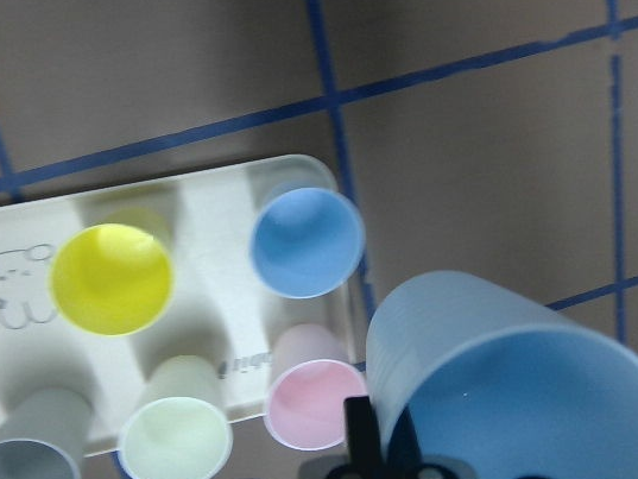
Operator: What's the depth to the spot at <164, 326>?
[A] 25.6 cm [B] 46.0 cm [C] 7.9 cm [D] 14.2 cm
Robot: B
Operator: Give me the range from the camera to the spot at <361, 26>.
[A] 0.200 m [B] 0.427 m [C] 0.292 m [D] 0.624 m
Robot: B
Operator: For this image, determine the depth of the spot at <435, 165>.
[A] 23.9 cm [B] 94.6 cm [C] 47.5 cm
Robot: C
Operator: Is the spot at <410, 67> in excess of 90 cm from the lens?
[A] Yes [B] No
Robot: B
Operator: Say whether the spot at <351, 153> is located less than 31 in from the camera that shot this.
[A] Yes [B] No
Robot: A
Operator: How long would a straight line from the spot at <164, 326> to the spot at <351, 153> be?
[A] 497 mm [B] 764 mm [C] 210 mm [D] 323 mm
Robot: C
